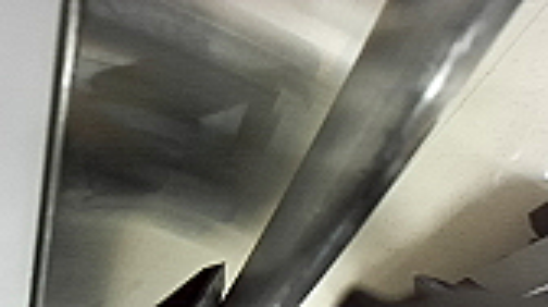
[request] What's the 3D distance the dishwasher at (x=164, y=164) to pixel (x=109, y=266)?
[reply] 9.1 centimetres
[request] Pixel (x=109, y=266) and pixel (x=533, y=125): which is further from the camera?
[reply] pixel (x=533, y=125)
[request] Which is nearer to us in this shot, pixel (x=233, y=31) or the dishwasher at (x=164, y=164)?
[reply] pixel (x=233, y=31)
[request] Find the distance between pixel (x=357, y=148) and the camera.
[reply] 7.8 centimetres
